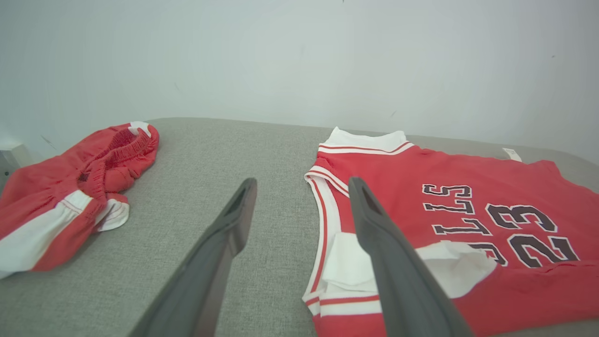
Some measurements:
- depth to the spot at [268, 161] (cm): 32.8
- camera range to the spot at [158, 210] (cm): 24.0
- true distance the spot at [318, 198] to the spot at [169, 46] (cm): 56.6
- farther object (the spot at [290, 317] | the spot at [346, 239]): spot at [346, 239]
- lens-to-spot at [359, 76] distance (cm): 58.2
